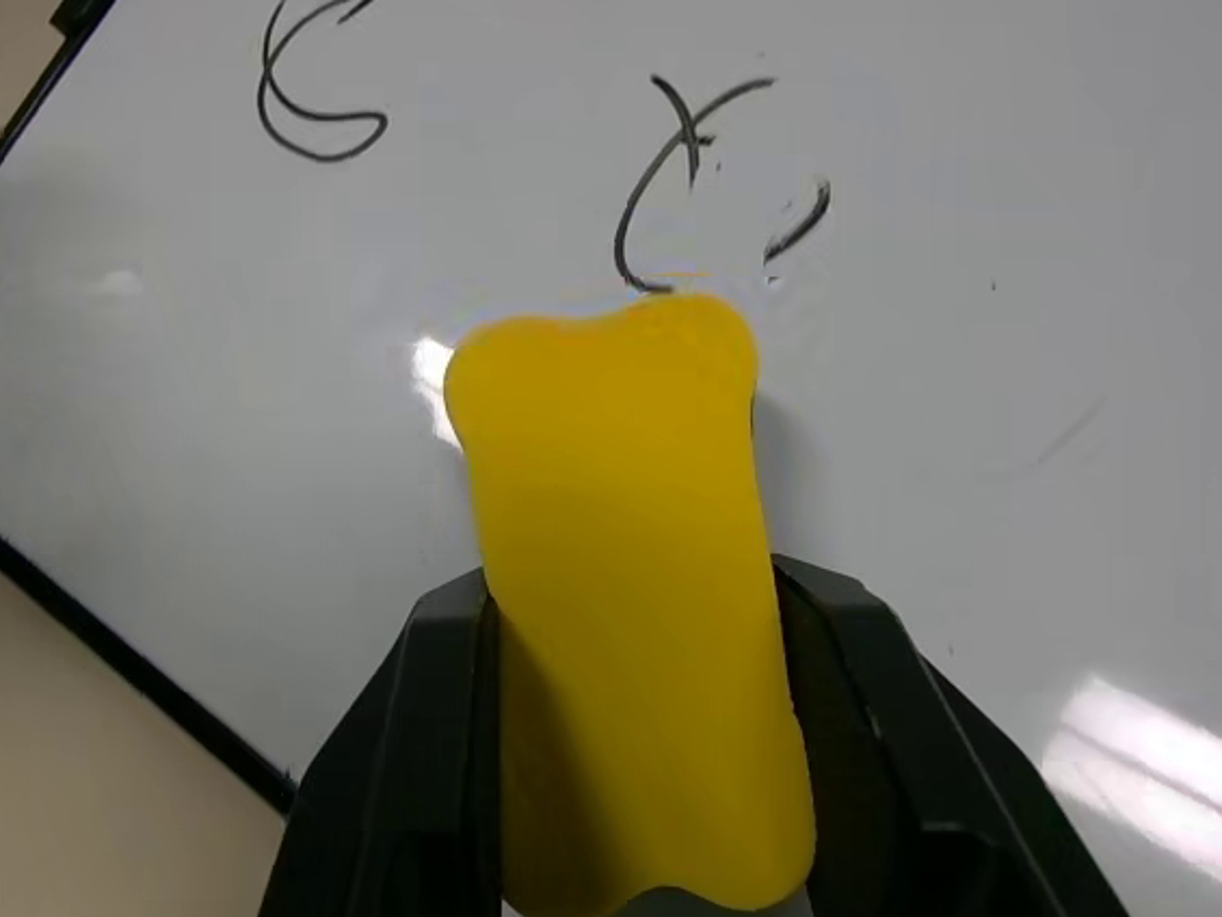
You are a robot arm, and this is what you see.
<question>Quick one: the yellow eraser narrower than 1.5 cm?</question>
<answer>no</answer>
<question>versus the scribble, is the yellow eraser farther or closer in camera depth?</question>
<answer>closer</answer>
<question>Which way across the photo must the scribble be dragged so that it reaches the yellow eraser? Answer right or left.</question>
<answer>right</answer>
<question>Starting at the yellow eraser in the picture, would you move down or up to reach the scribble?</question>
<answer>up</answer>
